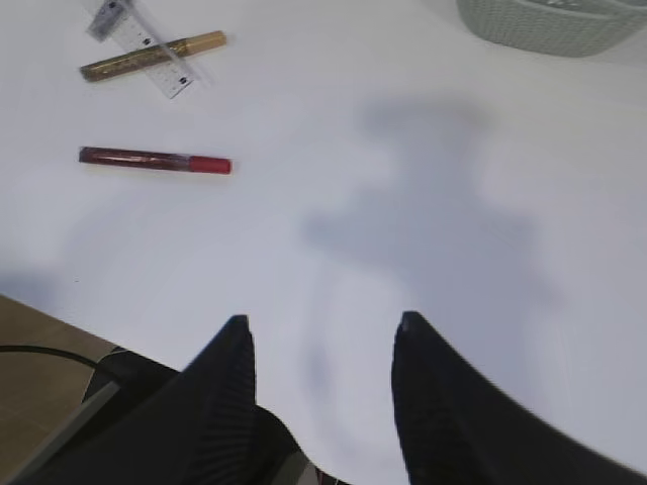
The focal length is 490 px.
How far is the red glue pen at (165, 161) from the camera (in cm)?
42.3
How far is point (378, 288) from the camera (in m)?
0.39
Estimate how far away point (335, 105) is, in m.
0.42
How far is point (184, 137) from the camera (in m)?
0.43
